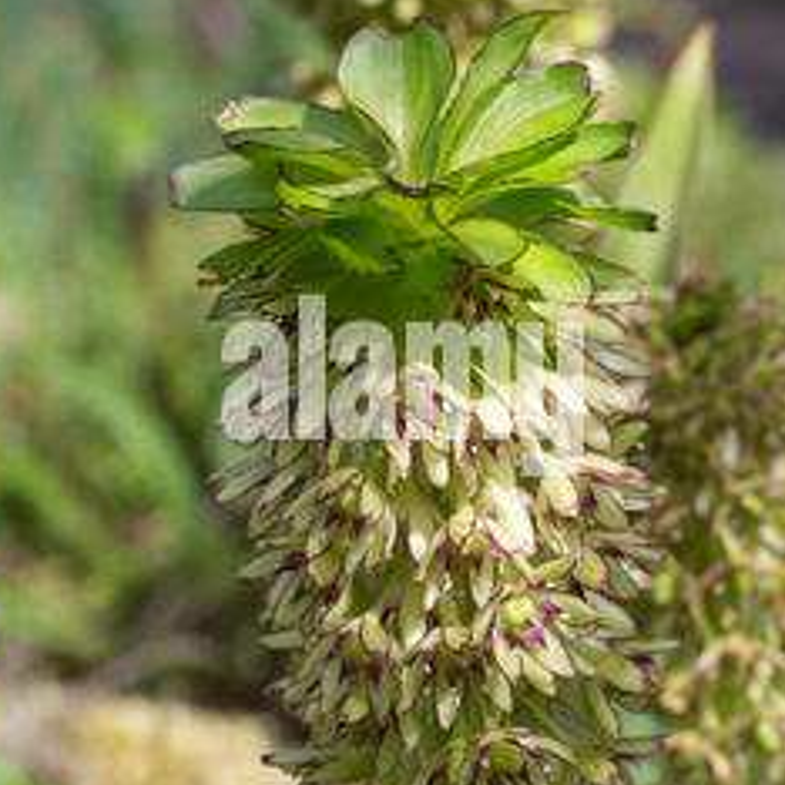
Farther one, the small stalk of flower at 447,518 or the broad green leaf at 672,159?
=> the broad green leaf
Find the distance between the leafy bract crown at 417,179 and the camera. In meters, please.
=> 0.449 m
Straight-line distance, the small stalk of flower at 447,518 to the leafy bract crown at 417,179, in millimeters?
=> 61 mm
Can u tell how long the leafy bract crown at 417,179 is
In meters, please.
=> 0.082 m
